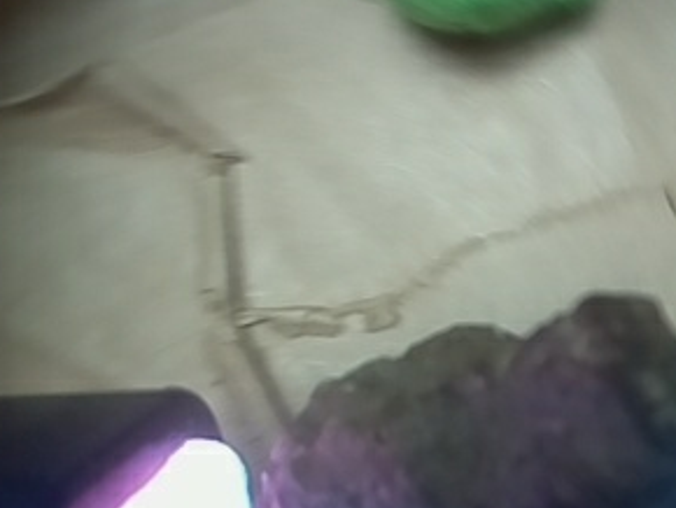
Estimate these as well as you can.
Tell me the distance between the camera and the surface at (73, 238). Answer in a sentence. Seen from the camera, the surface at (73, 238) lies at a depth of 148 millimetres.
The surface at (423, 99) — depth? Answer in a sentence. The distance between the lens and the surface at (423, 99) is 140 millimetres.
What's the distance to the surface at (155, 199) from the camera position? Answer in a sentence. The range from the camera to the surface at (155, 199) is 146 millimetres.
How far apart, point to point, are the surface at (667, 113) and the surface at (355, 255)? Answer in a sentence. distance from the surface at (667, 113) to the surface at (355, 255) is roughly 62 millimetres
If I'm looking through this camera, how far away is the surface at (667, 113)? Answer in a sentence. Along the camera's viewing axis, the surface at (667, 113) is 131 millimetres out.
